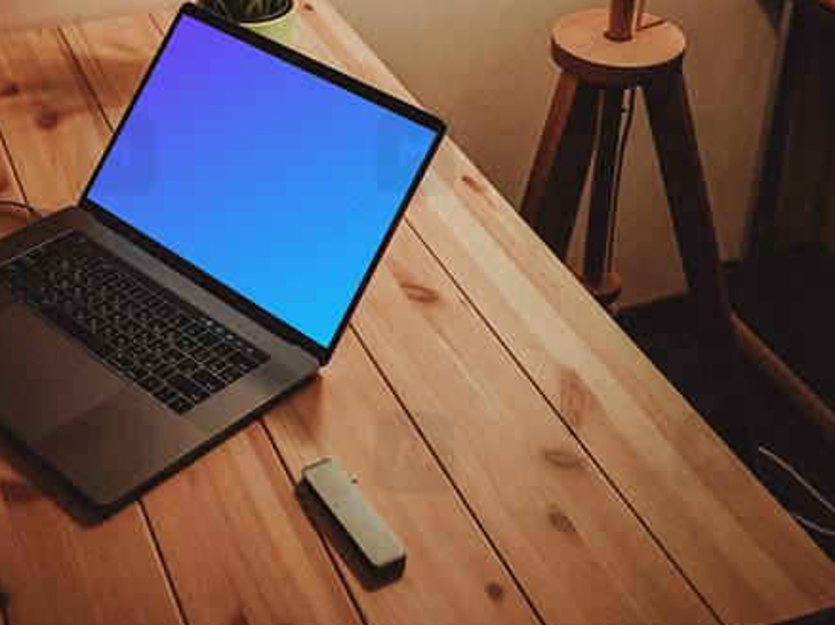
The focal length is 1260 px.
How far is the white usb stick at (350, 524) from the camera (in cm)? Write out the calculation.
Edge pixels: (312, 463), (399, 575)
Physical size ~ 11.3 cm
Size in pixels = sqrt((399 - 312)**2 + (575 - 463)**2) = 142 px
Distance = focal length * physical size / size in pixels = 1260 * 11.3 / 142 = 100.3 cm
